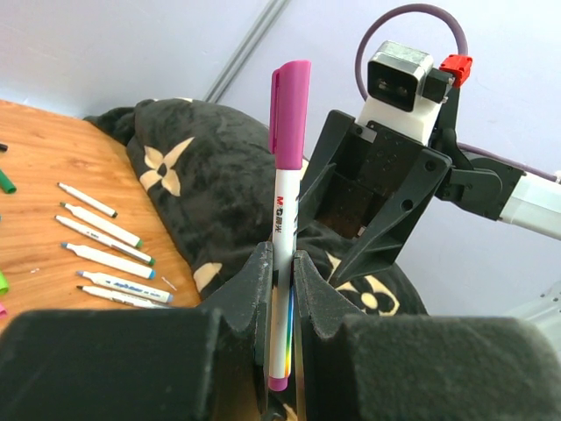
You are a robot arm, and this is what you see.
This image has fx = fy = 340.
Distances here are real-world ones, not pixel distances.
The estimated distance from point column 338, row 256 to point column 523, row 60 is 58.2 cm.
The 3D distance between point column 211, row 213 and point column 455, row 251 comes to 51.8 cm.
From where the picture was taken, point column 392, row 238 is about 27.2 cm away.
The direct distance between point column 261, row 149 and point column 392, row 238 works out to 35.8 cm.
The distance from the camera to point column 523, row 60 is 66.8 cm.
Of point column 277, row 194 and point column 261, row 149, the one nearer the lens is point column 277, row 194.
The estimated depth of point column 338, row 256 from the camera is 44.6 cm.
